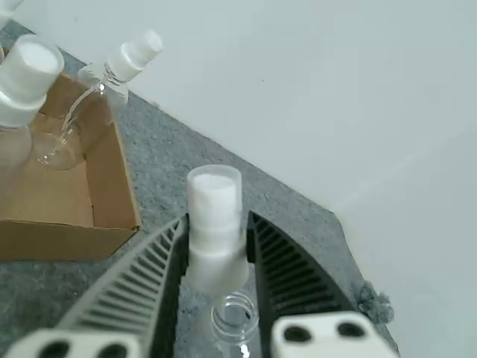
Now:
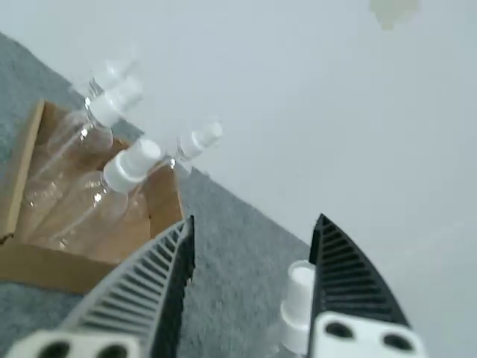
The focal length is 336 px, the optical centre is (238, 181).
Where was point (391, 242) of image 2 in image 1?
[358, 165]
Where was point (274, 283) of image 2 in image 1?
hidden
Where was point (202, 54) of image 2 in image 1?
out of view
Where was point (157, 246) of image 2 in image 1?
on the gripper
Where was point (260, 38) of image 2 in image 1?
out of view
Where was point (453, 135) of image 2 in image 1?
[425, 43]
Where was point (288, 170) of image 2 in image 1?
[248, 95]
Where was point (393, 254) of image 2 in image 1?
[359, 177]
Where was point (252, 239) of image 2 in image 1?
hidden
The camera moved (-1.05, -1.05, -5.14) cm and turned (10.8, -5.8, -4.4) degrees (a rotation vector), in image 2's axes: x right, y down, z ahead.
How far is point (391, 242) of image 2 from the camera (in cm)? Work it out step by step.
Same point in image 1: (358, 165)
Lens distortion: small
Corrected for the turn = (358, 165) rotated by (-10.8, 5.8, 4.4) degrees = (398, 241)
Shift in x = 398 - 391 = 7 px, too small to triangulate
Depth ≈ 68.5 cm
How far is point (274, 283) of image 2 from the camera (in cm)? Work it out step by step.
Same point in image 1: hidden, so can't triangulate
Depth ≈ 40.8 cm
